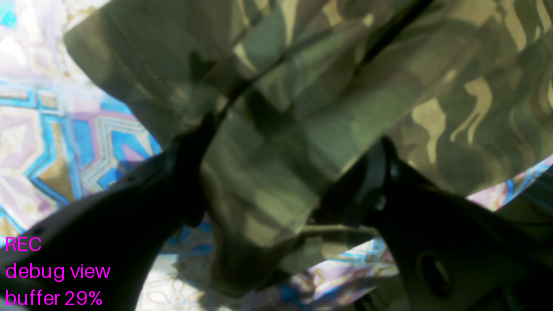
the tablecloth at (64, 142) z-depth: 92 mm
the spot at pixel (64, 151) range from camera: 93 mm
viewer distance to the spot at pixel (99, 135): 92 mm
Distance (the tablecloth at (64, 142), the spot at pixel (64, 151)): 4 mm
